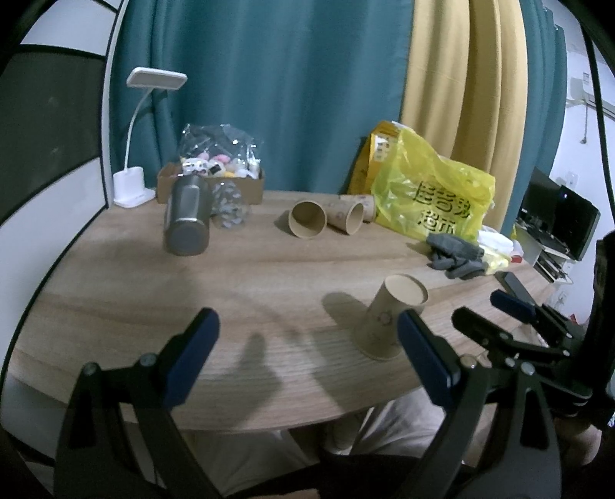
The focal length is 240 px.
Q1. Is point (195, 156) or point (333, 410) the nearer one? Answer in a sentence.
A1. Between point (195, 156) and point (333, 410), the one closer to the camera is point (333, 410).

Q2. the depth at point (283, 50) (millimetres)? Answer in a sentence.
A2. The distance between the camera and point (283, 50) comes out to 439 mm.

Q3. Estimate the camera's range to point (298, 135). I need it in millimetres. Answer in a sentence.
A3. In this image, the depth of point (298, 135) is roughly 603 mm.

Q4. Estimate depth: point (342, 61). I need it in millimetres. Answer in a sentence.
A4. From the lens, point (342, 61) is about 475 mm away.

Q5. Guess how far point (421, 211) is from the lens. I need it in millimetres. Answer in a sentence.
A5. The camera sees point (421, 211) at a depth of 520 mm.

